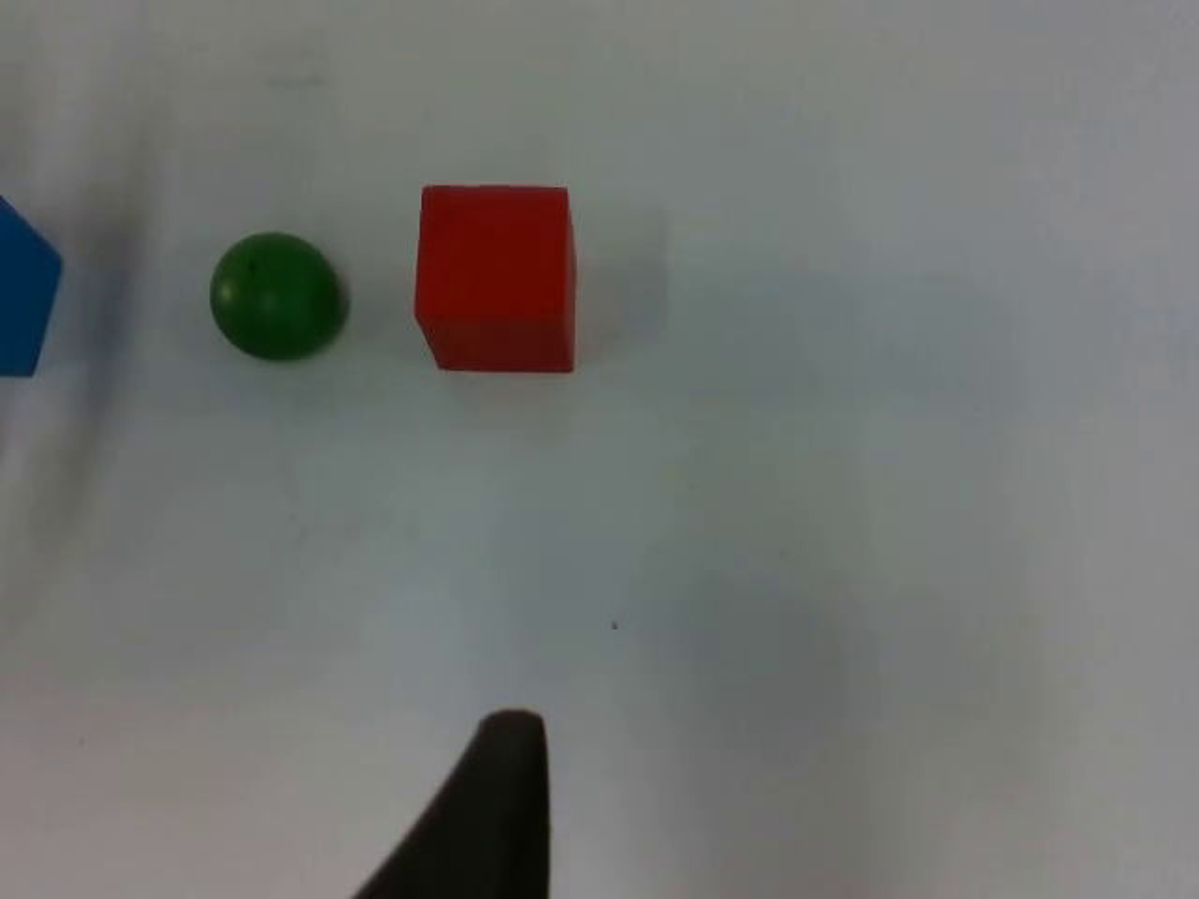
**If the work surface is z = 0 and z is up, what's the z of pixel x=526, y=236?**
Its height is 5.5cm.

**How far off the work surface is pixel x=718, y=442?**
Its height is 0.0cm.

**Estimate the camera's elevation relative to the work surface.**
It's 37.5cm up.

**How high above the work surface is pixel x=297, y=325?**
Its height is 2.9cm.

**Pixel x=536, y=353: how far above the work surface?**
Its height is 2.0cm.

